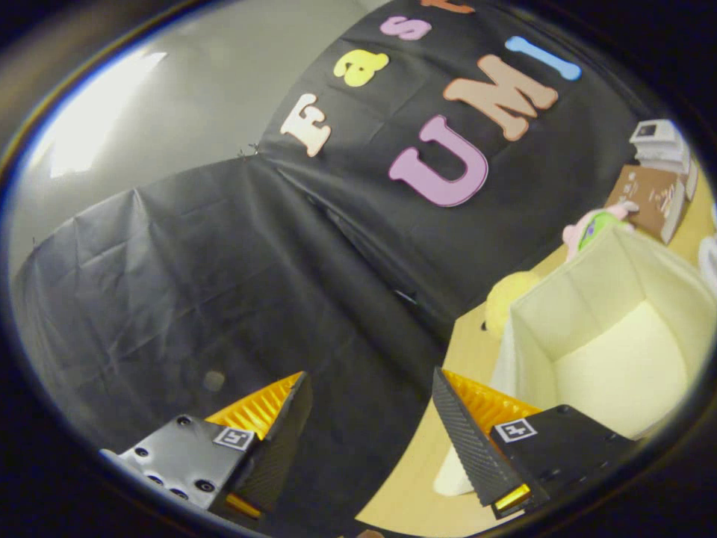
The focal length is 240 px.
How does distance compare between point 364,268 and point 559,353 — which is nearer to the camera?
point 559,353

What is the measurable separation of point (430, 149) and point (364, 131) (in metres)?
0.274

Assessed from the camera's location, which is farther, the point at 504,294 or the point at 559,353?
the point at 504,294

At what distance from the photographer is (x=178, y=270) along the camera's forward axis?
68.1 centimetres

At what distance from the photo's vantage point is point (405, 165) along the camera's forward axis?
81.2 centimetres

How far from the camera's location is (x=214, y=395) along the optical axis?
0.522m

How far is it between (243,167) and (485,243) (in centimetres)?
119.1

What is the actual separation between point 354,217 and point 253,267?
48.2 centimetres

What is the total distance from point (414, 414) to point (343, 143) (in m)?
1.228

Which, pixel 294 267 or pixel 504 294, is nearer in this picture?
pixel 504 294

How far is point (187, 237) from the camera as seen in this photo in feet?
2.486

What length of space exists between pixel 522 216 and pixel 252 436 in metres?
0.899

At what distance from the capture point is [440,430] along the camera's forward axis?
38.0cm

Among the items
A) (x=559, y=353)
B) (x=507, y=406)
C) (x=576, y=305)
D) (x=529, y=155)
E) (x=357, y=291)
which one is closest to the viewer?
(x=507, y=406)

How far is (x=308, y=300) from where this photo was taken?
83.1cm

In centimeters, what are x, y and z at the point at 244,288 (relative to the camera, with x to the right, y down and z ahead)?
(-38.3, 7.3, 75.9)

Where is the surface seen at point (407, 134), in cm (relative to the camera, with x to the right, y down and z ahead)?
(16.7, -55.8, 74.3)

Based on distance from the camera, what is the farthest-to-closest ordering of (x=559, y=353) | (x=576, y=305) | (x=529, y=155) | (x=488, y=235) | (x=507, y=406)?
(x=488, y=235), (x=529, y=155), (x=559, y=353), (x=576, y=305), (x=507, y=406)

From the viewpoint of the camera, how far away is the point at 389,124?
29.62 inches

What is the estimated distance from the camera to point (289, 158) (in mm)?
1050

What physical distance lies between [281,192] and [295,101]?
540 mm

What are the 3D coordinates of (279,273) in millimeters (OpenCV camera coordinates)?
(-282, 15, 847)

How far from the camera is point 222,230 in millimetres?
840
